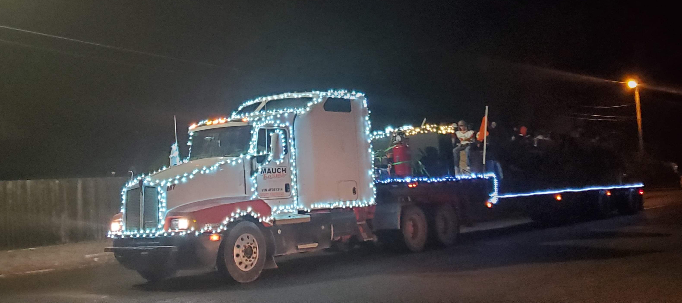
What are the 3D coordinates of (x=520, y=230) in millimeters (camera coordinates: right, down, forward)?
(5215, 2290, 18797)

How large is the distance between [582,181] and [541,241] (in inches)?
284

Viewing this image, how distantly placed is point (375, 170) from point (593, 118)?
29.8 metres

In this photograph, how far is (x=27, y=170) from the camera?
1920 cm

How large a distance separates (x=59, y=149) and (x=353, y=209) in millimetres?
11912

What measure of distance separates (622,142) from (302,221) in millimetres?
28629

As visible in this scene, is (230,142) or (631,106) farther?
(631,106)

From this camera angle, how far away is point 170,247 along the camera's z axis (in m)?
9.91

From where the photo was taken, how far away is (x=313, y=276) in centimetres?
1114

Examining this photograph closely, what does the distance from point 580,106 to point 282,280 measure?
3281 centimetres

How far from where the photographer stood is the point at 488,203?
16484mm

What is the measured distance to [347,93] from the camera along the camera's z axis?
13.1 metres

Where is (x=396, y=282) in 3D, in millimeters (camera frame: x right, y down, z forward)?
(855, 2021, 10000)

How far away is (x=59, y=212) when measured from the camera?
17.2m

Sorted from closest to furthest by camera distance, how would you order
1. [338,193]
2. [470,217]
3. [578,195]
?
1. [338,193]
2. [470,217]
3. [578,195]

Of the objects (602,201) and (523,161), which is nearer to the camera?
(523,161)

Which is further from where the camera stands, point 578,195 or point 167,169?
point 578,195

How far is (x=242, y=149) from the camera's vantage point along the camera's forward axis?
37.2 ft

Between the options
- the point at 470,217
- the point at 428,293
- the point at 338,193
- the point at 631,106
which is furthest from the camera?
the point at 631,106

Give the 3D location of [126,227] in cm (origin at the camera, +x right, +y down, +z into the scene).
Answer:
(-355, 125, 1073)

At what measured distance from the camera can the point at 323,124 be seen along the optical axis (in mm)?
12469

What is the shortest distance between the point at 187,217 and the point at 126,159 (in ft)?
41.9

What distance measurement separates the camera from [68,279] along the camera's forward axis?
12008mm
